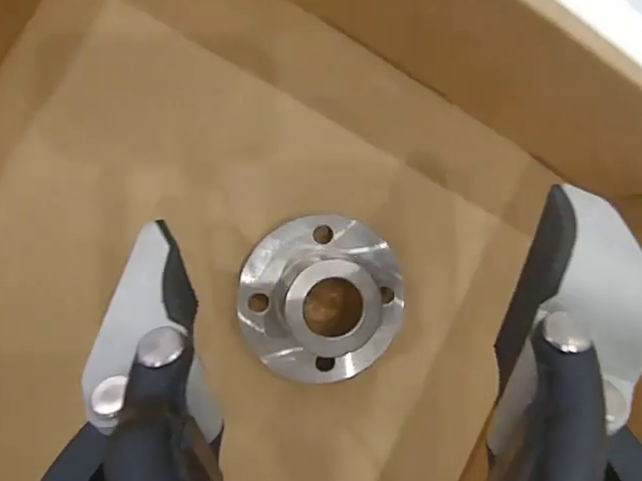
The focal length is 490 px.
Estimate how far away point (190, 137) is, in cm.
14.5
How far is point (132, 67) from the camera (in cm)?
14.0
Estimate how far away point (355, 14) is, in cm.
14.3
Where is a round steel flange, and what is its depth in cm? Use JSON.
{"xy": [319, 296], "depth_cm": 15.2}
